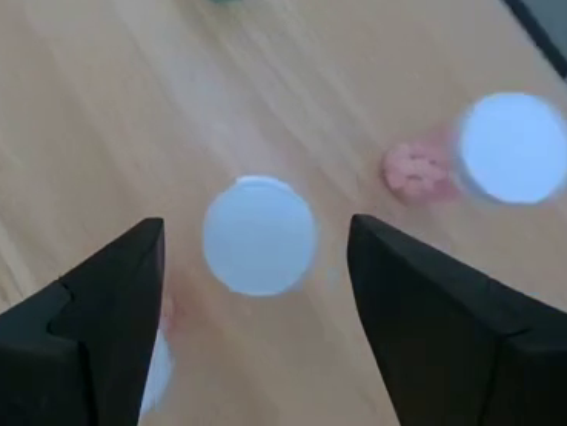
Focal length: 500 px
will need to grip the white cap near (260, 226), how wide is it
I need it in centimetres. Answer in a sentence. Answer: I'd estimate 2.5 cm.
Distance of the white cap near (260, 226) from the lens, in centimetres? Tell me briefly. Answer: Roughly 11.2 cm from the viewpoint.
